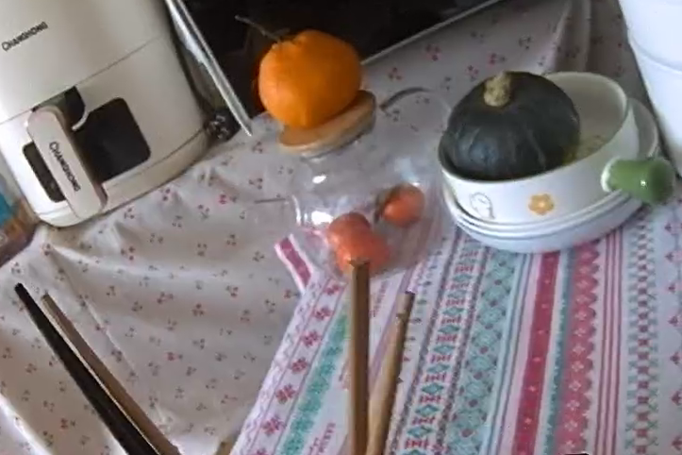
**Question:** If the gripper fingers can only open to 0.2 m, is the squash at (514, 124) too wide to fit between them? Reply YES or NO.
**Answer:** NO

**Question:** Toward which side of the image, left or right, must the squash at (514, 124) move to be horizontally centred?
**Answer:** left

